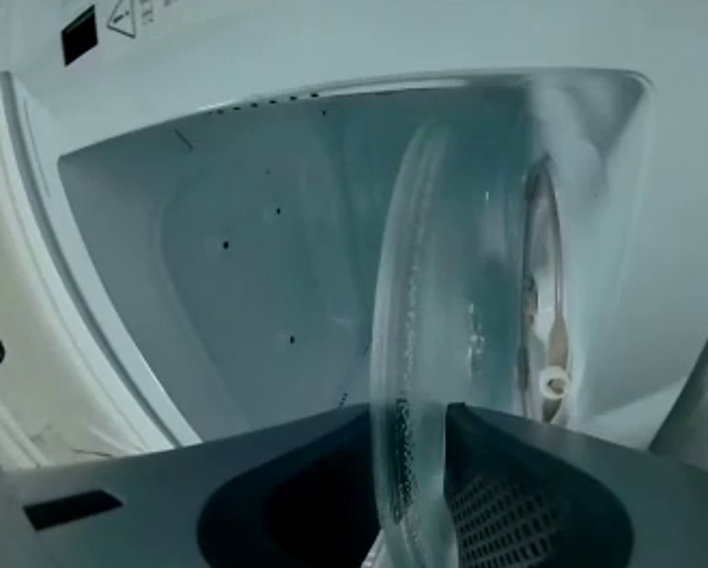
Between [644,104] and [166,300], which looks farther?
[166,300]

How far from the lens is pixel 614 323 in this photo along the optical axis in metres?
0.061

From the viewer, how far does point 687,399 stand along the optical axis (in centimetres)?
7.6

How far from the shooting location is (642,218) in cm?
4.6

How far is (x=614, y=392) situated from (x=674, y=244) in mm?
48

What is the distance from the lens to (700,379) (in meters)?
0.070

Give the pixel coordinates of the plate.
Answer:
(433,336)

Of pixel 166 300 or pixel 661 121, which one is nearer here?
pixel 661 121

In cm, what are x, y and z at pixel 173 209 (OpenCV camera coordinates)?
(-9.2, -3.5, 15.9)

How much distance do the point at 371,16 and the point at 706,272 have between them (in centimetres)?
8.8

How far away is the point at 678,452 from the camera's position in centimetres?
8.0

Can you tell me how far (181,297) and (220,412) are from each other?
7.6 cm

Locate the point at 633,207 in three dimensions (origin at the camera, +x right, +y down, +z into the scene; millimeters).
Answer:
(54, -14, 47)

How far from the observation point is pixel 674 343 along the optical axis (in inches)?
2.23

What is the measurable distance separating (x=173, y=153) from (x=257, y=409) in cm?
17.5

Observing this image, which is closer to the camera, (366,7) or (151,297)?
(366,7)

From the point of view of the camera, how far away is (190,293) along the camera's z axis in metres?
0.178

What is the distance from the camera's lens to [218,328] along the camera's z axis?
0.664 feet
